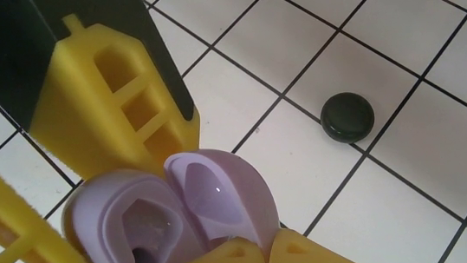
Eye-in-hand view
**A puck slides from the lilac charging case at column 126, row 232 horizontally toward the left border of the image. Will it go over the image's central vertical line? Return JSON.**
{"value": "no"}

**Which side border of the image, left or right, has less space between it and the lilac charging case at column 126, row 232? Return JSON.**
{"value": "left"}

